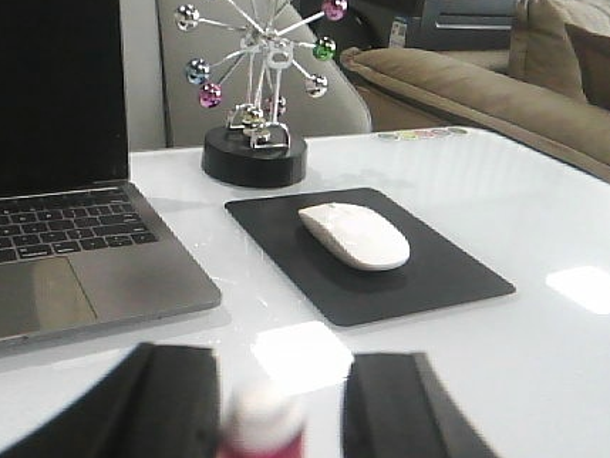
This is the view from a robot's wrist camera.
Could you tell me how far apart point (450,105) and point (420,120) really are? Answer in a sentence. My estimate is 8.5 centimetres.
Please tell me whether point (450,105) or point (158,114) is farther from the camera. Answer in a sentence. Point (450,105) is farther.
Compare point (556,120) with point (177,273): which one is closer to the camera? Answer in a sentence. Point (177,273) is nearer.
